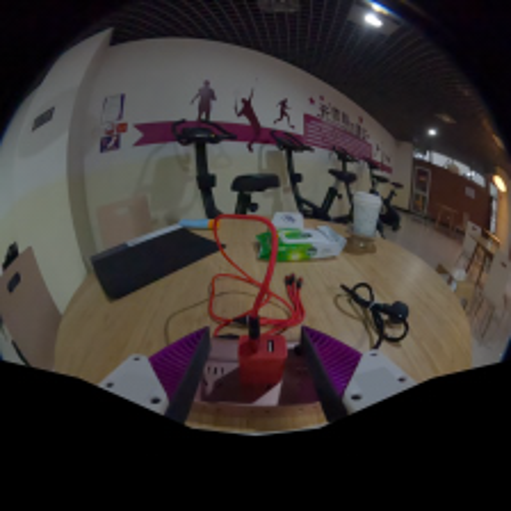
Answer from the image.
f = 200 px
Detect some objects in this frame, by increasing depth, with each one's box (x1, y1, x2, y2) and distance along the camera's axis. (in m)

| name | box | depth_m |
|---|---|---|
| black power cord | [340, 283, 408, 349] | 0.236 |
| red charging cable | [208, 214, 306, 338] | 0.352 |
| black mouse pad | [91, 226, 219, 299] | 0.373 |
| green wet wipes pack | [258, 226, 347, 262] | 0.447 |
| white plastic cup | [354, 192, 381, 237] | 0.469 |
| wooden chair | [98, 194, 153, 249] | 1.004 |
| exercise bike | [171, 119, 281, 219] | 1.296 |
| exercise bike | [328, 146, 358, 224] | 1.680 |
| exercise bike | [271, 130, 342, 221] | 1.905 |
| exercise bike | [365, 160, 404, 230] | 3.554 |

